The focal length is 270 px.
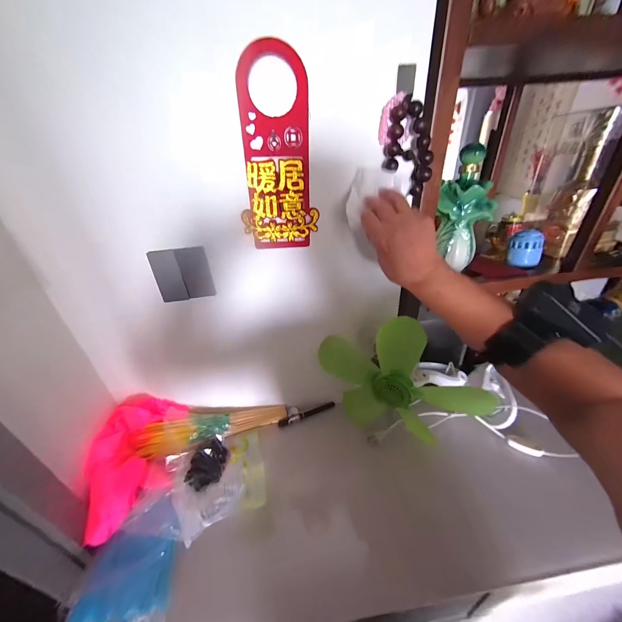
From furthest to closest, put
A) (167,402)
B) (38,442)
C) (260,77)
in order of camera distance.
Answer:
(167,402) → (38,442) → (260,77)

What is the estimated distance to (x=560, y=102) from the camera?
0.579 metres

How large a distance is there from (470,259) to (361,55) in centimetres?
45.9

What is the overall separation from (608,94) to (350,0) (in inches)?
20.58

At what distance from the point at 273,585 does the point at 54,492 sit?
417mm

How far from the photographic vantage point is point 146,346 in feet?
1.625

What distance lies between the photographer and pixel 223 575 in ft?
1.566

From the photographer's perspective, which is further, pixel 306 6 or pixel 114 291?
pixel 306 6

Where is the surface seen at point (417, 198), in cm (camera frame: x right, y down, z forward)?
(17.3, -18.3, 43.3)

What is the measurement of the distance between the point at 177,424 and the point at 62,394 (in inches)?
7.89

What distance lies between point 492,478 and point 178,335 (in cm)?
72.6

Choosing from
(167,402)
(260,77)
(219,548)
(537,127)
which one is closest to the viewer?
(260,77)

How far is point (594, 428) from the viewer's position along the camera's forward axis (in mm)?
240

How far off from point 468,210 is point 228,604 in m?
0.841

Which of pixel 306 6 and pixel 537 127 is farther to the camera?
pixel 537 127

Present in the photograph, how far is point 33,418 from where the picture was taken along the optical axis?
0.381m

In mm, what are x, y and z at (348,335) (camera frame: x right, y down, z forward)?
(74, 48, 528)

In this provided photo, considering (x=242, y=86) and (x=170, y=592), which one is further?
(x=170, y=592)

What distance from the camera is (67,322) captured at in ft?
1.492

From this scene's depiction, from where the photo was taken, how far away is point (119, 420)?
1.697 feet

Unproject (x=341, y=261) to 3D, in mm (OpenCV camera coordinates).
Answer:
(53, -87, 467)

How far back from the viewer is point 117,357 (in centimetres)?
50.3

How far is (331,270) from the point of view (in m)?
0.479
